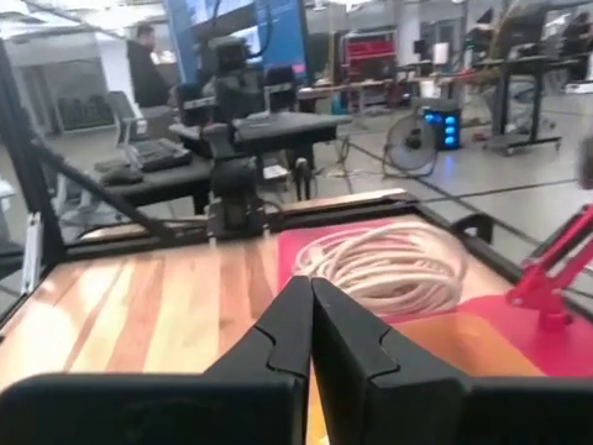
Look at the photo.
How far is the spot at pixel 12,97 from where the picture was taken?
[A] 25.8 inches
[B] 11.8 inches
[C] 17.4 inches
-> A
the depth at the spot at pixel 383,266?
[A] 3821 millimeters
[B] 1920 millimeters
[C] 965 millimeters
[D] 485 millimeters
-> D
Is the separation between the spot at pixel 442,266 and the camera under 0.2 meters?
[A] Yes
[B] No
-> B
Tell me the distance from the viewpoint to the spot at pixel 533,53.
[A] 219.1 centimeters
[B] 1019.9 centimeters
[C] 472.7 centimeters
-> C
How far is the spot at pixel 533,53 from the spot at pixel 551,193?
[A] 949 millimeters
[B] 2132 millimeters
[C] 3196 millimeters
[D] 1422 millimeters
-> B
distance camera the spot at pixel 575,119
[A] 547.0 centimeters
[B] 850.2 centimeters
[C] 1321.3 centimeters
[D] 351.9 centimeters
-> A
